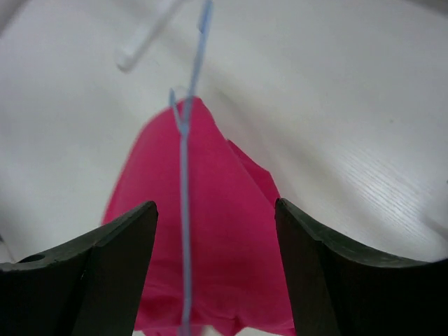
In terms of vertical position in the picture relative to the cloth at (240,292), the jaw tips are further up.
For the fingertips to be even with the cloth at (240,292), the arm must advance 0.005 meters.
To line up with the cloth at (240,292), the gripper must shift right.
